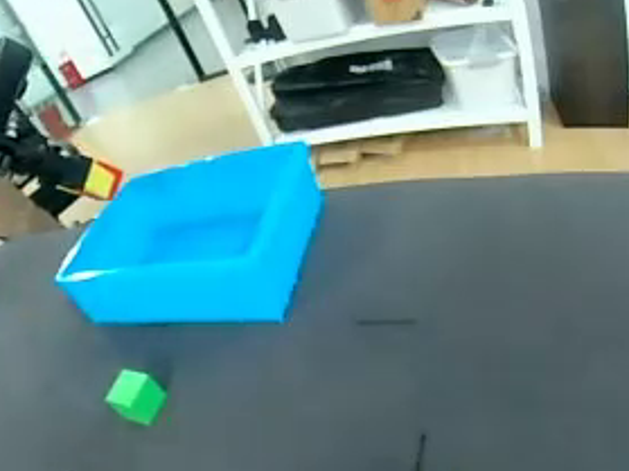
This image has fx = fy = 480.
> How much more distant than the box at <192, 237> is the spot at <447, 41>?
around 1.266 m
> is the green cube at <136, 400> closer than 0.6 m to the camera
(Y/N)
Y
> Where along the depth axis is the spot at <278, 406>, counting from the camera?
around 0.316 m
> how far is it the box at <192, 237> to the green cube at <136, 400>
around 0.224 m
